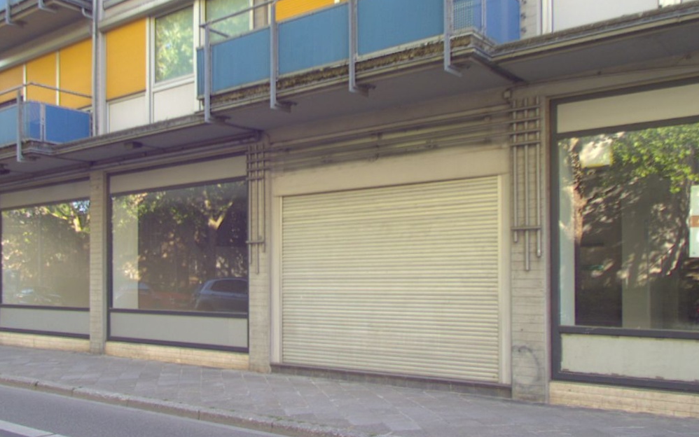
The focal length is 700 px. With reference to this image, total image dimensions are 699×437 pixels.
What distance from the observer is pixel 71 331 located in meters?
13.1

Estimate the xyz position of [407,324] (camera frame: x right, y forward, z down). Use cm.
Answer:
(72, 920, 133)

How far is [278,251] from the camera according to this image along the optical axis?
1035 centimetres

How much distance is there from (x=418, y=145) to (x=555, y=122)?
62.9 inches

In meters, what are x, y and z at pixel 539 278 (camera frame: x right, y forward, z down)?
(2.09, 8.24, 0.67)

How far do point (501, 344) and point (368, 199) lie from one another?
8.39ft

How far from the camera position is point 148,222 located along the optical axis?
18.6 meters

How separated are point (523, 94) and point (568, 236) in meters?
1.67

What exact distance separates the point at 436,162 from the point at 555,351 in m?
2.61

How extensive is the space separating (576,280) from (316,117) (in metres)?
3.85

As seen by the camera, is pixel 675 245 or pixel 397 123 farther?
pixel 675 245

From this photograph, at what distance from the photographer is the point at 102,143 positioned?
11201mm

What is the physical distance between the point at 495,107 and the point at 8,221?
1135cm

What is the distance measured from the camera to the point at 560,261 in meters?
8.20

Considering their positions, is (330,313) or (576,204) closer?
(576,204)

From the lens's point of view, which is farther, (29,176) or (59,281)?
(59,281)

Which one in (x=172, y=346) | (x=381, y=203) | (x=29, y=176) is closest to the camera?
(x=381, y=203)

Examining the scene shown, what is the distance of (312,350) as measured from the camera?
10013 millimetres

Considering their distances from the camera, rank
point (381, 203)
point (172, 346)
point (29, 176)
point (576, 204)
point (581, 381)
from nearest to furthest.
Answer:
1. point (581, 381)
2. point (576, 204)
3. point (381, 203)
4. point (172, 346)
5. point (29, 176)

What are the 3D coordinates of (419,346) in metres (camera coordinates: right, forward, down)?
(0.87, 9.07, 1.59)

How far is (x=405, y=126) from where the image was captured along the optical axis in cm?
923

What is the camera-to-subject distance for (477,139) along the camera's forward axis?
8854 mm

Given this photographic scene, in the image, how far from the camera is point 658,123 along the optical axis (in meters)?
7.84
